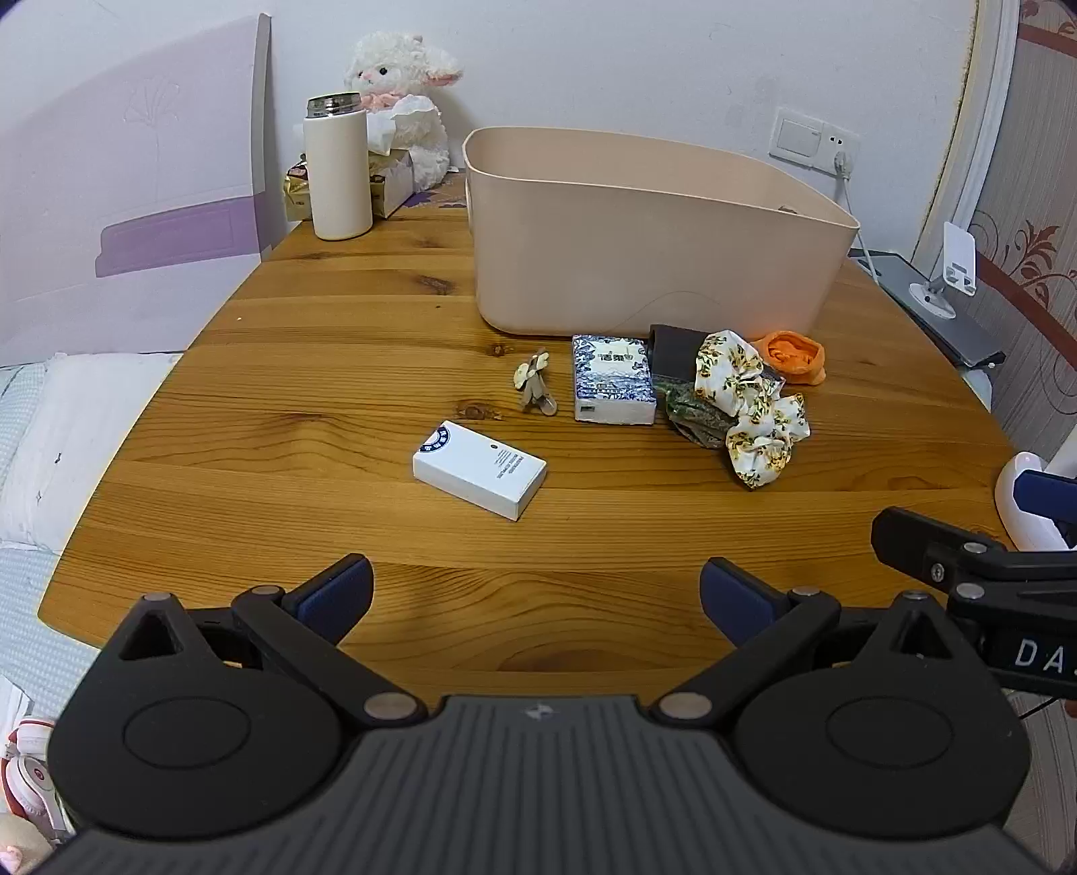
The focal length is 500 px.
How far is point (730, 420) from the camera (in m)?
0.258
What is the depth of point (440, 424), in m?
0.281
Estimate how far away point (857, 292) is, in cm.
49.5
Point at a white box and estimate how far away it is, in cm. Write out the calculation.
Position in the image: (458, 460)
Opposite edges: (422, 445), (534, 493)
Span in pixels = sqrt((534 - 422)^2 + (493 - 445)^2) = 122 px
Physical span ≈ 6.2 cm
Depth = focal length * physical span / span in pixels = 500 * 6.2 / 122 = 25.4 cm
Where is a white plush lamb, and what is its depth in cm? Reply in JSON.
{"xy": [394, 71], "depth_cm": 48.4}
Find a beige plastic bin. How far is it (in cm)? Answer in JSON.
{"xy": [596, 232], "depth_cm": 28.2}
